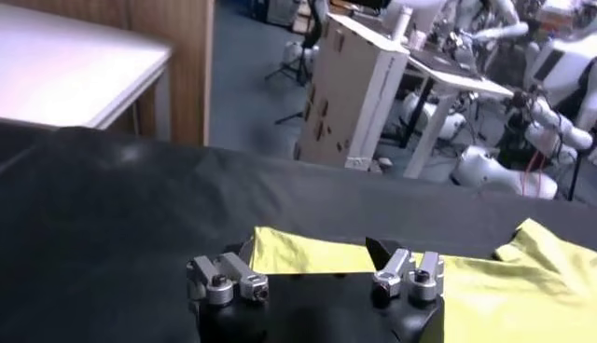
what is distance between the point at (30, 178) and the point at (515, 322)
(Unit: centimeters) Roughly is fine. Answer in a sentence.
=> The Euclidean distance from the point at (30, 178) to the point at (515, 322) measures 55 cm.
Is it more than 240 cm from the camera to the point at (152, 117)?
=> No
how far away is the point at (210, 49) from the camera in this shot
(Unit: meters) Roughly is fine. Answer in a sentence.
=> The camera is separated from the point at (210, 49) by 0.84 m.
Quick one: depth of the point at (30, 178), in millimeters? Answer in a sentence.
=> Looking through the camera, the point at (30, 178) is about 340 mm away.
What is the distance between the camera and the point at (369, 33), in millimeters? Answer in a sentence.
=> Relative to the camera, the point at (369, 33) sits at a depth of 1187 mm.
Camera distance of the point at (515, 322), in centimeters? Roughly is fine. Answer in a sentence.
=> In this image, the depth of the point at (515, 322) is roughly 32 cm.
